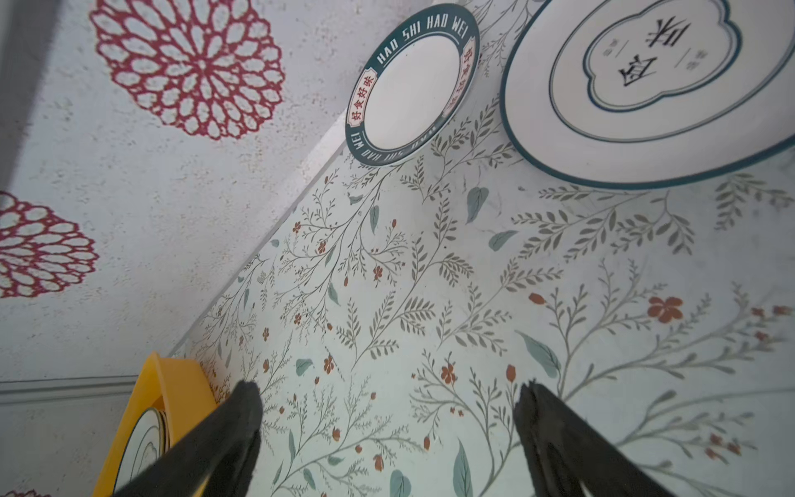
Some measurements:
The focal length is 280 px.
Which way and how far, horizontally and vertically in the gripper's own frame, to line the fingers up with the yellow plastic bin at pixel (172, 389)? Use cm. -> left 30.5 cm and down 25.6 cm
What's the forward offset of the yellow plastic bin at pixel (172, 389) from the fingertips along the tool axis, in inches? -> roughly 7.8 in
